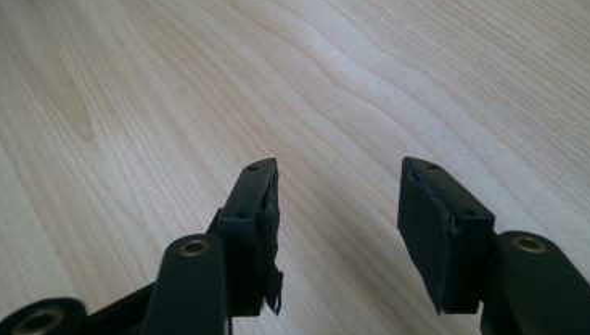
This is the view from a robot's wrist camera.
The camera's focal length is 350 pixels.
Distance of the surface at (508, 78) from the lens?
5.8 in.
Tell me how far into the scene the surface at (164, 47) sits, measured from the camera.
7.2 in.
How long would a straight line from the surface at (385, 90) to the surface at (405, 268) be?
3.0 in.
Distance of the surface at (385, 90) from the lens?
6.1 in.
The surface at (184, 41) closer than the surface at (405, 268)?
No.
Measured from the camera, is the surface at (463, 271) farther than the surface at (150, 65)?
No.
